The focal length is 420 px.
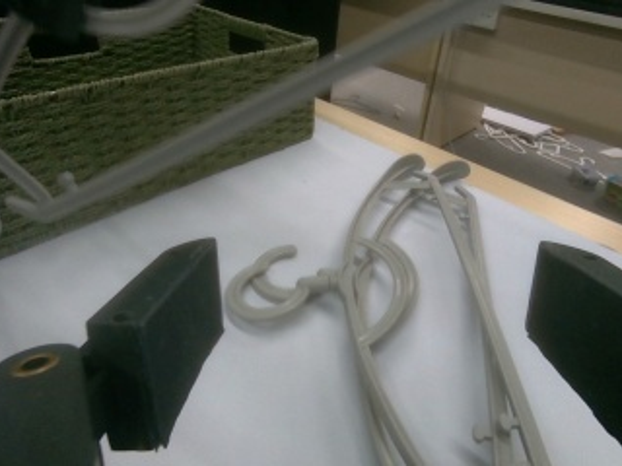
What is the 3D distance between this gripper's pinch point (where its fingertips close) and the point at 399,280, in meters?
0.221

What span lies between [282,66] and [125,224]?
0.235 metres

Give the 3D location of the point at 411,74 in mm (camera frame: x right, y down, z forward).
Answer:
(446, -702, 1847)

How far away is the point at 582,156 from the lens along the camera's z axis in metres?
2.033

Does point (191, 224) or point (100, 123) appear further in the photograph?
point (191, 224)

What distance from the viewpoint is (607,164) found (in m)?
1.936

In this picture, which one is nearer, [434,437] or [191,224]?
[434,437]

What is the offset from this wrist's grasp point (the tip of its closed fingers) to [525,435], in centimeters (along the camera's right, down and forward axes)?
(9.6, 9.7, 9.9)

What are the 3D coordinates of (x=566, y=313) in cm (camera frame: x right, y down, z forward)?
(5.4, 1.7, 8.5)

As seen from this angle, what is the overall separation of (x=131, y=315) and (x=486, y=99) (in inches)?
72.60

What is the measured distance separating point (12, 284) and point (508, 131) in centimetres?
237.6

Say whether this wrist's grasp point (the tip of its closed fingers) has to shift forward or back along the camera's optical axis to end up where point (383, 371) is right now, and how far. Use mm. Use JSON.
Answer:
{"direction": "forward", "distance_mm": 166}

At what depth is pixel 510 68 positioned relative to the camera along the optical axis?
1539 millimetres

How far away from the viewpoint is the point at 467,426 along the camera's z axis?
0.814 ft

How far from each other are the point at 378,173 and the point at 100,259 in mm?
297

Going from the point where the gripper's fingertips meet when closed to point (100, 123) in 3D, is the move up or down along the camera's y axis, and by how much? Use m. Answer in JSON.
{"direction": "up", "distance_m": 0.100}

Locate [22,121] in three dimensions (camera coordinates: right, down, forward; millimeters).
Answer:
(-210, -82, 318)

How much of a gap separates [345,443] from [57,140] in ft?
1.013

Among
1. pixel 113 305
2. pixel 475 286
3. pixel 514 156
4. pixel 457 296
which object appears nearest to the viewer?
pixel 113 305

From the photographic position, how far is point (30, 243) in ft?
1.187

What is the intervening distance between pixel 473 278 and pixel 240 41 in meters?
0.484

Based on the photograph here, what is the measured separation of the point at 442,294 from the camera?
335mm

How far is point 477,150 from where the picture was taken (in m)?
2.033

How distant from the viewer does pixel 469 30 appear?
1.591 meters

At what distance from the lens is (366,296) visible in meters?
0.328

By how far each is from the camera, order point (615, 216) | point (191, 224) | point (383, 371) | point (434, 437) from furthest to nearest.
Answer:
point (615, 216)
point (191, 224)
point (383, 371)
point (434, 437)

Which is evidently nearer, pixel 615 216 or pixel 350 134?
pixel 350 134
